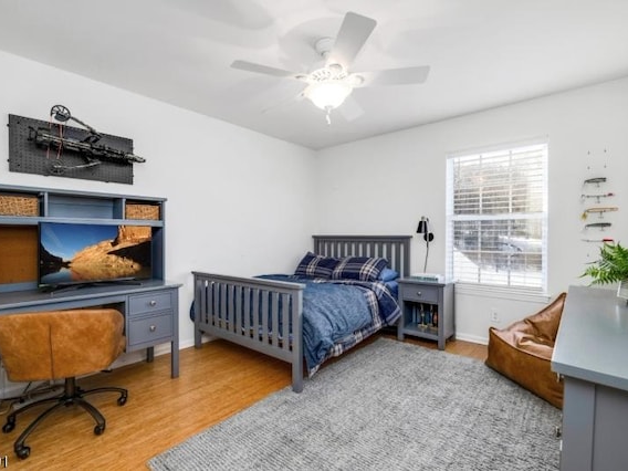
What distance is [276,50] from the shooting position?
88.3 inches

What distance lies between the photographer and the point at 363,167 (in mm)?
4445

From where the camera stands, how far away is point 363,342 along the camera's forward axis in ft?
11.6

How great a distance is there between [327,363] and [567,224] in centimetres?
254

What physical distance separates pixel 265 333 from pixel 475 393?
5.39ft

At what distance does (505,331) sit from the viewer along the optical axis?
9.41 feet

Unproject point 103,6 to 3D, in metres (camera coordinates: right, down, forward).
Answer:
(-1.20, -1.31, 1.80)

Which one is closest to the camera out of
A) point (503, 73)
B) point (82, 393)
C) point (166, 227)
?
point (82, 393)

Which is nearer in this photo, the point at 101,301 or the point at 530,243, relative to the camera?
the point at 101,301

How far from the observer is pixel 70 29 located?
2.00m

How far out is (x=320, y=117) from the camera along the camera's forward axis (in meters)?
3.58

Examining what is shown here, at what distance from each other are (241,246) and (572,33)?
134 inches

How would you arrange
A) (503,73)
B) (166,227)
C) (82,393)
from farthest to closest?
(166,227), (503,73), (82,393)

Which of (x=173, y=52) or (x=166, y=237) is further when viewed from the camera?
(x=166, y=237)

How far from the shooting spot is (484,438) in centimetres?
189

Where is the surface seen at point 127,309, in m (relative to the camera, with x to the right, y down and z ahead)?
(-1.39, 0.54, 2.35)

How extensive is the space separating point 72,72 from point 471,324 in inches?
175

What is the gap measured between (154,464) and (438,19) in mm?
2941

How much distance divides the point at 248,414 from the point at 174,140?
2612mm

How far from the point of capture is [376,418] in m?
2.08

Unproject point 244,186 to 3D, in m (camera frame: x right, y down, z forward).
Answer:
(-0.86, -0.60, 3.93)

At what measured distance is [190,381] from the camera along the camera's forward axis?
8.41ft

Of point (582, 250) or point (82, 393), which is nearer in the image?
point (82, 393)
